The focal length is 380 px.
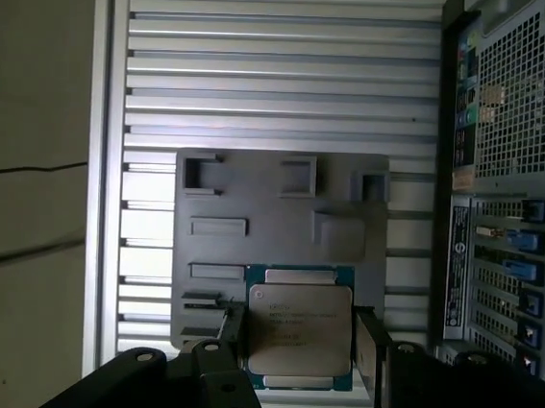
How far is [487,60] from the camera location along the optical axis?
0.318 m

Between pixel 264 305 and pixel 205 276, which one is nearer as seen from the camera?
pixel 264 305

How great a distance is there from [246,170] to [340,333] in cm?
25.5

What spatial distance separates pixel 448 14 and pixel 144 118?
0.319 m

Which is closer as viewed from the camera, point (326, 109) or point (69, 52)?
point (326, 109)

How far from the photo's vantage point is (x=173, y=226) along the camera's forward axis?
1.276 feet

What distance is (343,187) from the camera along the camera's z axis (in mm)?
388

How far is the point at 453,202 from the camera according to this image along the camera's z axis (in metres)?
0.373

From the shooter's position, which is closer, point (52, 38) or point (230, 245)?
point (230, 245)

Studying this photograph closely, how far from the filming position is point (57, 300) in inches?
48.50

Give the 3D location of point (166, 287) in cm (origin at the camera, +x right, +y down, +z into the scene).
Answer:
(-11.1, 8.8, 39.7)

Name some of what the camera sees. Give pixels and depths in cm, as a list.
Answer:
- grey fixture plate [278, 224]: 38.8 cm
- cpu [301, 329]: 15.6 cm

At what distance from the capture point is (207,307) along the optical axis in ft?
1.212

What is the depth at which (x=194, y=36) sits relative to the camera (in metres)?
0.395

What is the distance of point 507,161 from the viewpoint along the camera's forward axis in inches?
11.34

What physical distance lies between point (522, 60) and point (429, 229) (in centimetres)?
17.9

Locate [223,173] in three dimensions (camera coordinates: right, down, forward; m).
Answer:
(-0.050, -0.031, 0.389)

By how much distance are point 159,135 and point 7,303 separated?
1199 millimetres
